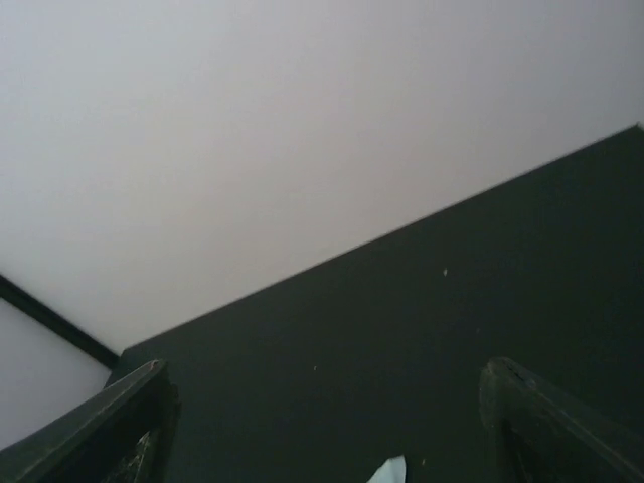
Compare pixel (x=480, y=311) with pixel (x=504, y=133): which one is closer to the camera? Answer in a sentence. Between pixel (x=480, y=311) and pixel (x=504, y=133), the one that comes first in depth is pixel (x=480, y=311).
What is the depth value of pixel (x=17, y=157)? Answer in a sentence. From the lens, pixel (x=17, y=157) is about 0.653 metres away.
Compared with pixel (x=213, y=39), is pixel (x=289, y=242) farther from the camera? yes
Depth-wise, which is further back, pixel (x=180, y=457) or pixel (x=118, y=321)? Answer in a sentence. Between pixel (x=180, y=457) and pixel (x=118, y=321), the more distant from the lens is pixel (x=118, y=321).
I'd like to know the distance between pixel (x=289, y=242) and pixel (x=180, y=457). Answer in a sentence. The distance from pixel (x=289, y=242) to pixel (x=180, y=457) is 0.381 metres.
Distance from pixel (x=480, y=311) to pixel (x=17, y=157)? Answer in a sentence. Pixel (x=480, y=311) lies at a distance from pixel (x=17, y=157) of about 0.757 metres.
